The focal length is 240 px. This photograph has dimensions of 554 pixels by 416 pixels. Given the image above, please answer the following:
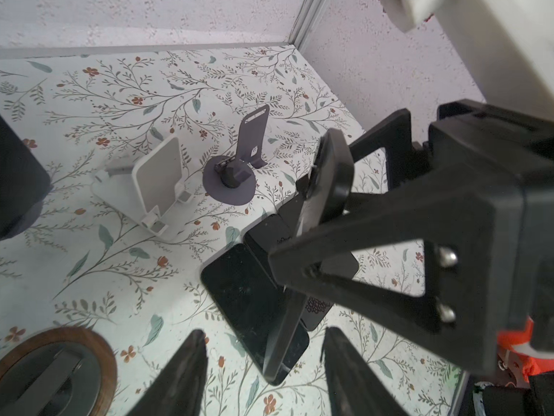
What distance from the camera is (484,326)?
0.073m

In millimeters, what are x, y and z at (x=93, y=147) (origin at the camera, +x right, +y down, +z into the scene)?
(-236, -73, 302)

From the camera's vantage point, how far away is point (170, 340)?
24.9 cm

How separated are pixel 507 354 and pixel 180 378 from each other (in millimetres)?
593

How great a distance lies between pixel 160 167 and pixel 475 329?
0.254 meters

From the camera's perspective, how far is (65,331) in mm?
213

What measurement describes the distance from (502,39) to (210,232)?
301mm

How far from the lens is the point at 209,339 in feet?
0.870

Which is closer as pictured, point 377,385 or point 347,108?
point 377,385

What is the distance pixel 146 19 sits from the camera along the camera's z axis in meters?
0.424

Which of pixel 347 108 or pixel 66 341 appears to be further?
pixel 347 108

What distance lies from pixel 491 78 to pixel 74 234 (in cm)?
34.7

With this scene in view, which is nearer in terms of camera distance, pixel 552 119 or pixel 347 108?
pixel 552 119

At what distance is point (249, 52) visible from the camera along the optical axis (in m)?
0.548

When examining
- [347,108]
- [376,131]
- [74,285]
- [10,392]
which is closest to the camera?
[376,131]

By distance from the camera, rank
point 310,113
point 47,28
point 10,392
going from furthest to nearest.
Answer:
point 310,113, point 47,28, point 10,392

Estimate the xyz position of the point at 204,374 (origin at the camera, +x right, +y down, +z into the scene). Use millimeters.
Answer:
(-20, 43, 67)

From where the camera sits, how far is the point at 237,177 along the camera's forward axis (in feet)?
1.041

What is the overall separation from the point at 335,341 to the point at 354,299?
19 millimetres

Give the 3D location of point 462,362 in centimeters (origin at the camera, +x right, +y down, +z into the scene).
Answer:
(6.1, 4.7, 8.3)

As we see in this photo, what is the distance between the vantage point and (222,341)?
0.884ft

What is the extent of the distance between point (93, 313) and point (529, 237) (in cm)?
30.9

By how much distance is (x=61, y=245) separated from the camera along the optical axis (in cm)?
24.4
